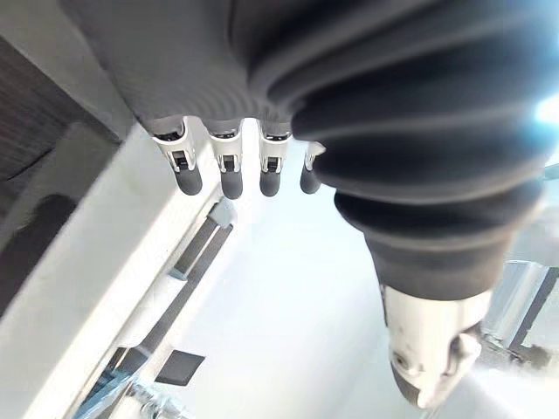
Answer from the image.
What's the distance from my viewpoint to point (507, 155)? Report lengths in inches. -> around 1.9in
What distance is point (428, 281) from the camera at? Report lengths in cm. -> around 7.4cm
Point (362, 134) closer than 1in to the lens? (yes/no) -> no
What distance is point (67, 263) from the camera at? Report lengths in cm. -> around 19.2cm
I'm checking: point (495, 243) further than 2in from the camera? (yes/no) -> yes
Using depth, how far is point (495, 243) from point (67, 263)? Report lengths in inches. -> around 9.7in
